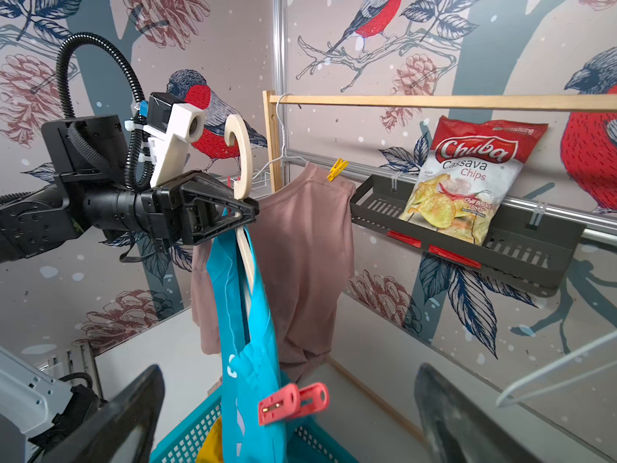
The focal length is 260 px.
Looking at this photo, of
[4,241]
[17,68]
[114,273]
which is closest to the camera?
[4,241]

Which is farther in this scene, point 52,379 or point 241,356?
point 52,379

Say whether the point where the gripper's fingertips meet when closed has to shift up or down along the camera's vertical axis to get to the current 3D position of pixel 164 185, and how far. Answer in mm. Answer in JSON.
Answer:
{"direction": "up", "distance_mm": 95}

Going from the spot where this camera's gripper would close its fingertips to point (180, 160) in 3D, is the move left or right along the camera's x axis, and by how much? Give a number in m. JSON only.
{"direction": "left", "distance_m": 0.138}

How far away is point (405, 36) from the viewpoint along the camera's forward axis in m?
0.617

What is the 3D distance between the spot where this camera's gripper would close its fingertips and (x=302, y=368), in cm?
61.3

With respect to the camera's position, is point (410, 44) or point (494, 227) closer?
point (494, 227)

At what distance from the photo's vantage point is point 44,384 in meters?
0.388

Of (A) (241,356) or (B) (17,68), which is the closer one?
(A) (241,356)

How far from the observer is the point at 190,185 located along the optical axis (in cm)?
26.9

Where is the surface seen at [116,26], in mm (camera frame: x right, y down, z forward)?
(-435, -431, 544)

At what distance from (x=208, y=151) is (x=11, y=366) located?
24.55 inches

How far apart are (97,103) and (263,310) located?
2.154 feet

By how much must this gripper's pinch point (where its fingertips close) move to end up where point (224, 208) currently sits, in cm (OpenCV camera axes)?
(-9.1, -7.5, 20.0)

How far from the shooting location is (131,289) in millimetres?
745

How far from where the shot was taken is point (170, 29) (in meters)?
0.621

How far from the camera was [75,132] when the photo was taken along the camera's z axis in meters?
0.241

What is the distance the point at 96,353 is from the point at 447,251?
968 mm

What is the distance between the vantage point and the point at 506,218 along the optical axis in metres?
0.539

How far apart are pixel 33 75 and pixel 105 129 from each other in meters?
0.443

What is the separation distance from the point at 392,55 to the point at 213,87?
492mm

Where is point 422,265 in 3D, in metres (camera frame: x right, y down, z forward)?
(0.319, 0.089, 0.767)

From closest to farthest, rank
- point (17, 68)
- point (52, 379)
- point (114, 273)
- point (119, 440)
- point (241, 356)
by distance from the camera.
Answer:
point (119, 440)
point (241, 356)
point (52, 379)
point (17, 68)
point (114, 273)

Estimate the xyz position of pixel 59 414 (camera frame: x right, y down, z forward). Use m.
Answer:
(-0.410, 0.281, 0.396)

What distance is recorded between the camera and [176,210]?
26.6 cm

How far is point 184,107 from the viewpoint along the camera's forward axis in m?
0.243

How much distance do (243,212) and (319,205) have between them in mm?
335
